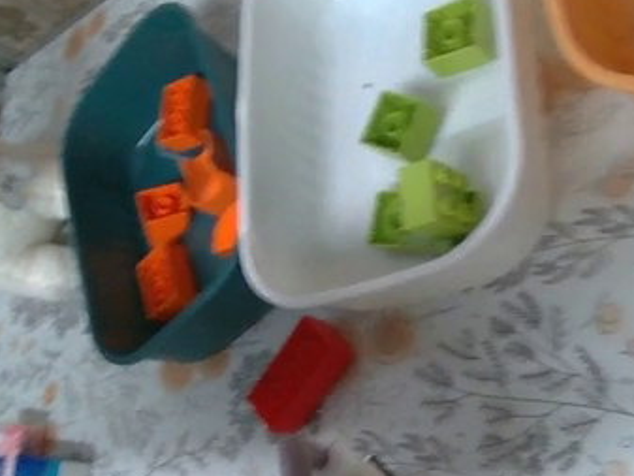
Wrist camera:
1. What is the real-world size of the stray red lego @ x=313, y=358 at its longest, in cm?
~6.9 cm
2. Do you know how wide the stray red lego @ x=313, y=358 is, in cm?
~3.7 cm
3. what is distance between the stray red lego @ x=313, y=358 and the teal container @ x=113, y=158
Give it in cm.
~28.3 cm
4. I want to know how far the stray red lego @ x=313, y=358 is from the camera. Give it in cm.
~41.4 cm
